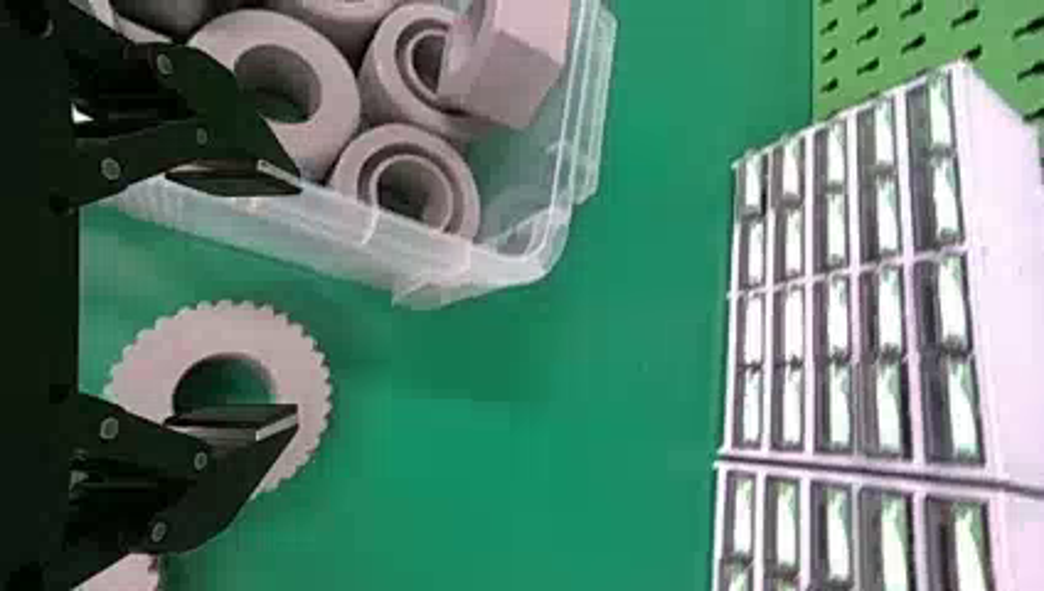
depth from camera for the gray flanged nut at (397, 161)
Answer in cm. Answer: 35 cm.
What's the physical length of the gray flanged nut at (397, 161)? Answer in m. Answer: 0.09 m.
